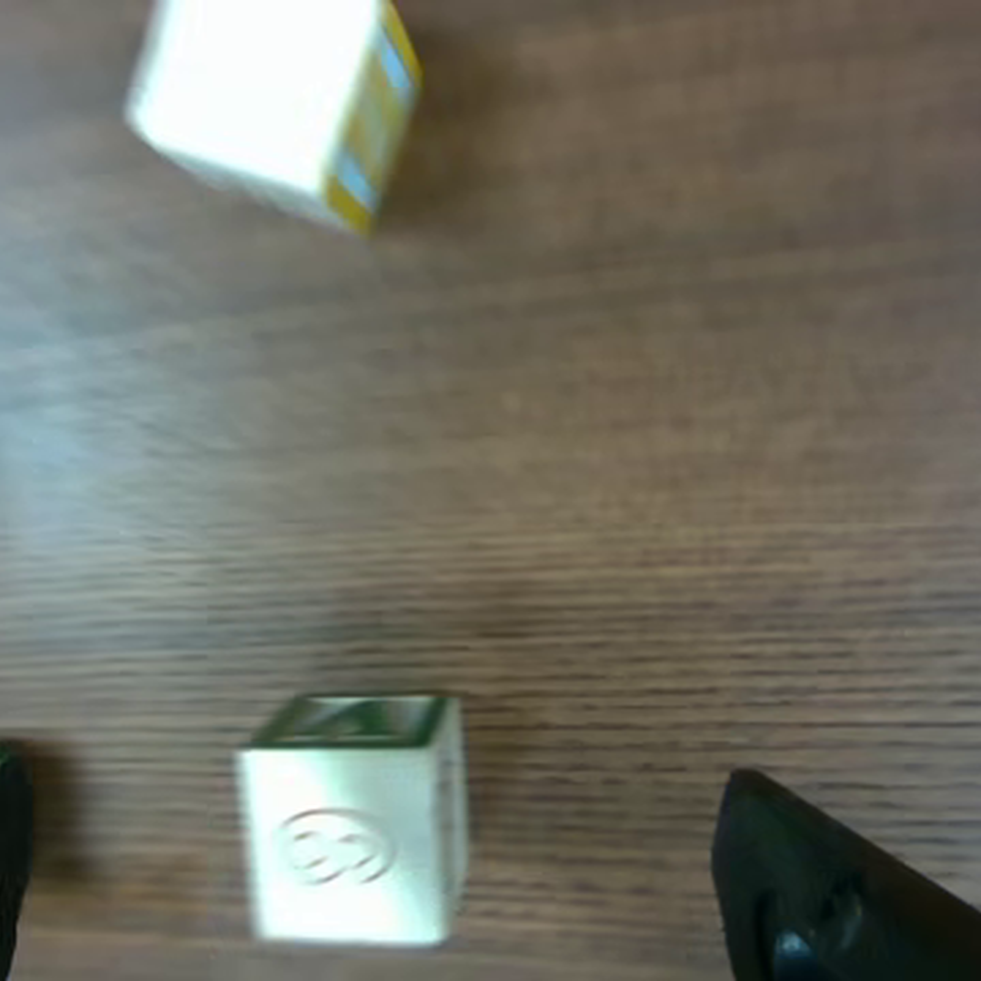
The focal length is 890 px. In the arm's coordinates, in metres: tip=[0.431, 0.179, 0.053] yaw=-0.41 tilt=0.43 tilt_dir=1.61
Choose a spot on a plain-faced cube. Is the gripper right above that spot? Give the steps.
Plain-faced cube: pixel (355, 761)
Where the gripper would land: (430, 694)
Offset right in the image ~ -0.008 m
Offset up in the image ~ -0.006 m
Image right, in the arm's axes = (cos(yaw), sin(yaw)) = (cos(-0.41), sin(-0.41)) = (0.917, -0.399)
Image up, in the arm's axes = (-sin(yaw), cos(yaw)) = (0.399, 0.917)
Move = offset right * image right + offset up * image up = -0.008 * (0.917, -0.399) + (-0.006) * (0.399, 0.917) = (-0.010, -0.002) m
Target = tip + move = (0.431, 0.179) + (-0.010, -0.002) = (0.421, 0.177) m
Length of the move = sqrt((-0.010)**2 + (-0.002)**2) = 0.010 m
Lined up (within 0.02 m)? 0.010 < 0.02, so yes
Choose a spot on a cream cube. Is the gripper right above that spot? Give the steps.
Cream cube: pixel (276, 80)
Where the gripper would land: (430, 694)
Offset right in the image ~ -0.021 m
Offset up in the image ~ 0.092 m
Image right, in the arm's axes = (cos(yaw), sin(yaw)) = (cos(-0.41), sin(-0.41)) = (0.917, -0.399)
Image up, in the arm's axes = (-sin(yaw), cos(yaw)) = (0.399, 0.917)
Move = offset right * image right + offset up * image up = -0.021 * (0.917, -0.399) + 0.092 * (0.399, 0.917) = (0.017, 0.093) m
Target = tip + move = (0.431, 0.179) + (0.017, 0.093) = (0.448, 0.272) m
Length of the move = sqrt(0.017**2 + 0.093**2) = 0.095 m
Lined up (within 0.02 m)? 0.095 >= 0.02, so no
